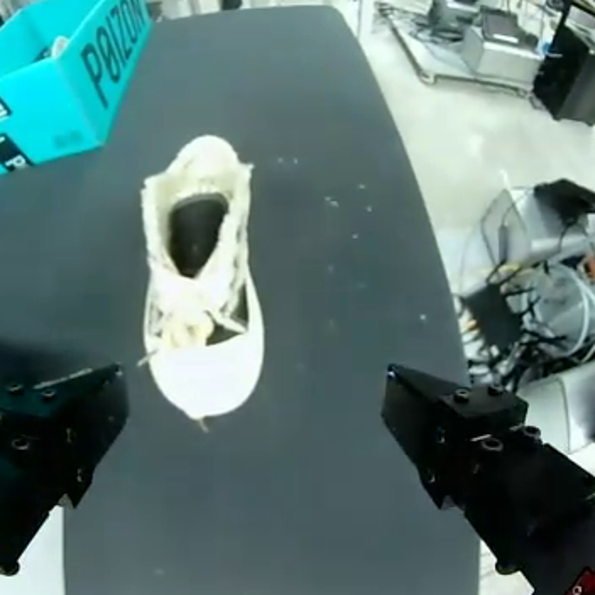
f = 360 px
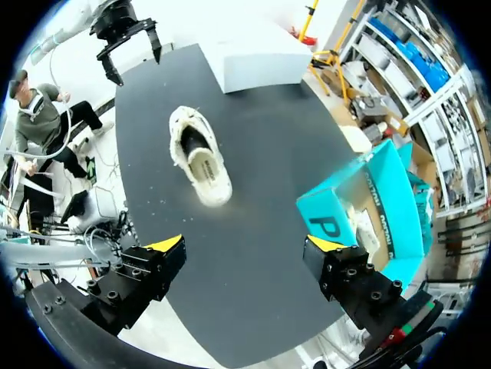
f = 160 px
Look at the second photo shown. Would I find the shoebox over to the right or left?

right

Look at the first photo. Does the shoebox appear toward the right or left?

left

